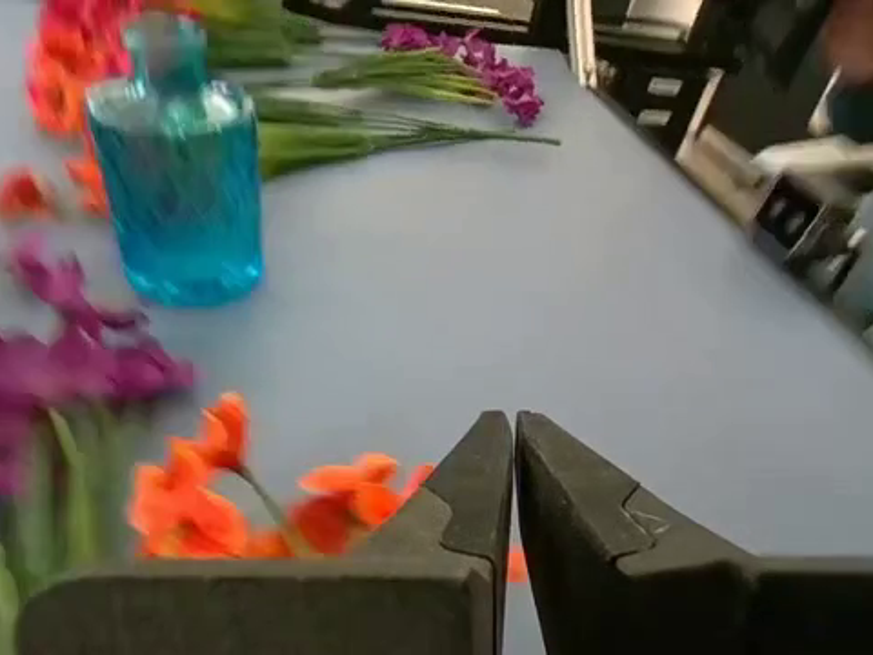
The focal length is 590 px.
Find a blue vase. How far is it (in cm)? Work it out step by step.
Position in the image: (170, 117)
Edges: (103, 178), (255, 140)
Apparent size = √((255 - 103)² + (178 - 140)²) = 157 px
Actual size ≈ 6.1 cm
Distance from the camera = focal length · actual size / apparent size = 590 · 6.1 / 157 = 22.9 cm
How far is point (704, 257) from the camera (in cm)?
38.1
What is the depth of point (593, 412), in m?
0.260
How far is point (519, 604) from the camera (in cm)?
19.0
